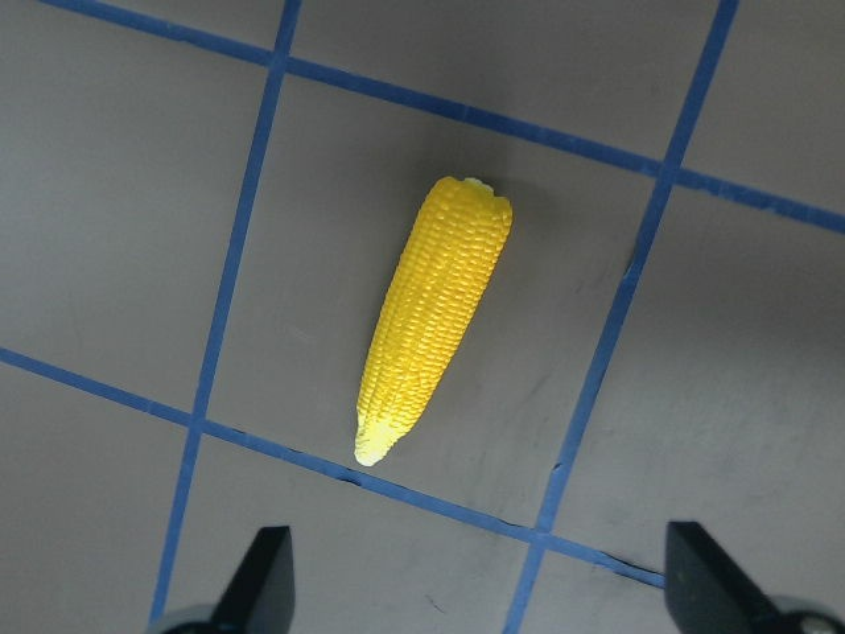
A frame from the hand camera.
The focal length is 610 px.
In the gripper's forward direction, the gap from the tips to the corn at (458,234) measures 17.2cm.
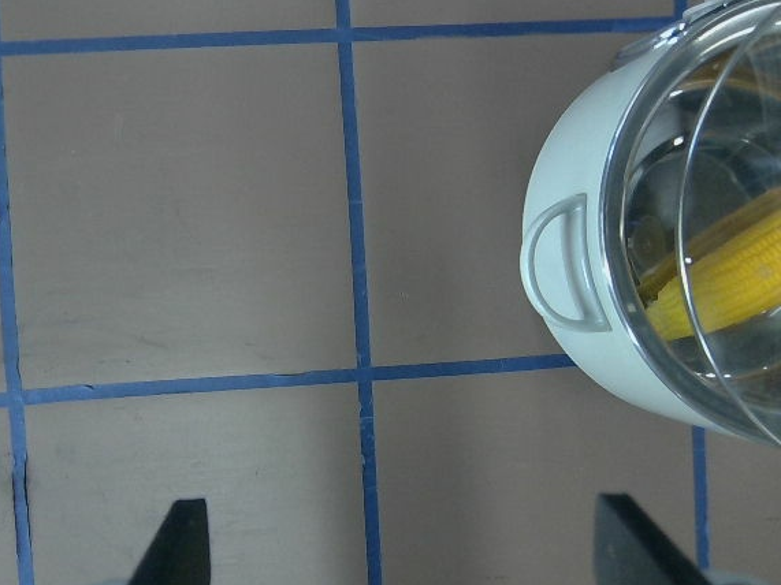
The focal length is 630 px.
In the gripper's forward direction, the gap from the tips to the pot handle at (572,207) measures 17.8cm.
